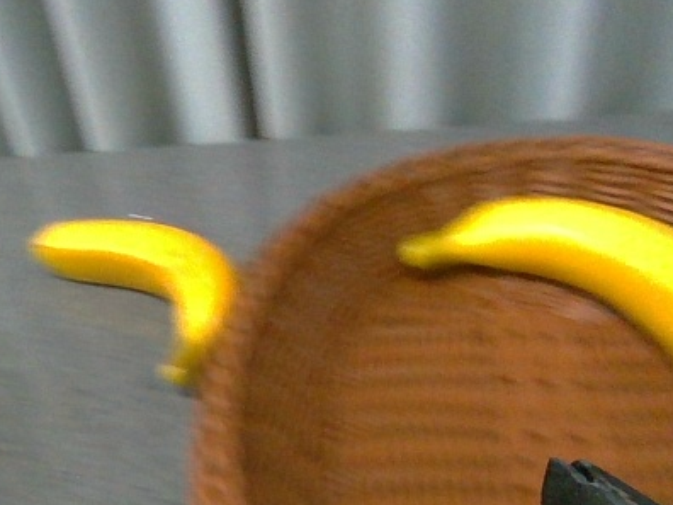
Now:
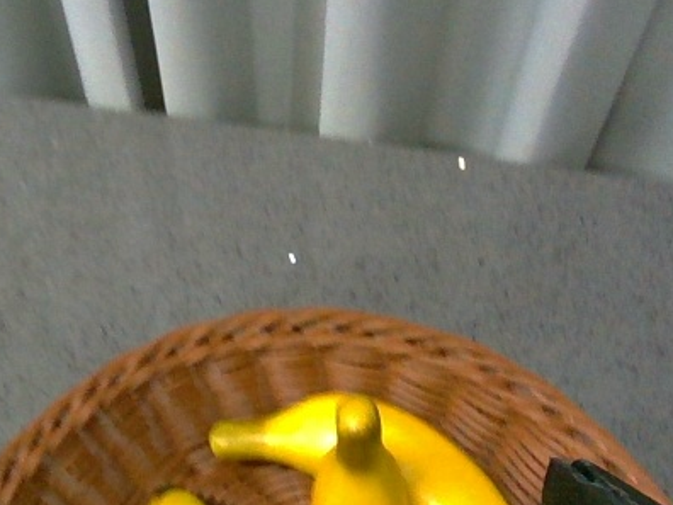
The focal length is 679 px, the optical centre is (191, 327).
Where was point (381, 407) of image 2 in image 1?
[534, 200]
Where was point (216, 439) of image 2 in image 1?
[413, 249]
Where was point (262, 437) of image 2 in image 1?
[447, 241]
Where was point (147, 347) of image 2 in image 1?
[347, 185]
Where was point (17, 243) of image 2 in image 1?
[178, 217]
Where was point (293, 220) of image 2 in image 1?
hidden
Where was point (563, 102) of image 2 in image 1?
[586, 59]
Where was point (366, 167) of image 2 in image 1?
[442, 137]
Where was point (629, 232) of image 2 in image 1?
[666, 135]
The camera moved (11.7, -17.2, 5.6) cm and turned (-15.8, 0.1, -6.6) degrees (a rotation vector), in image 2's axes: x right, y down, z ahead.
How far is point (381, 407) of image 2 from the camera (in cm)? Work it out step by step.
Match in image 1: (534, 200)
Lens distortion: small
With the camera's turn undone = (534, 200) rotated by (15.8, -0.1, 6.6) degrees = (587, 37)
Disparity in y = 37 − 407 = -370 px
Pixels from centre = 37 − 327 = -290 px
Depth = (focal length × move down − pixels from centre × move ahead) / disparity = (679 × (-17.2) − (-290) × 5.6) / (-370) = (-11678.8 − (-1624)) / (-370) = -10054.8 / (-370) = 27.2 cm
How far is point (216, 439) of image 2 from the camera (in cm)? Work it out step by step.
Match in image 1: (413, 249)
Lens distortion: small
With the camera's turn undone = (413, 249) rotated by (15.8, -0.1, 6.6) degrees = (446, 77)
Disparity in y = 77 − 439 = -362 px
Pixels from centre = 77 − 327 = -250 px
Depth = (focal length × move down − pixels from centre × move ahead) / disparity = (679 × (-17.2) − (-250) × 5.6) / (-362) = (-11678.8 − (-1400)) / (-362) = -10278.8 / (-362) = 28.4 cm
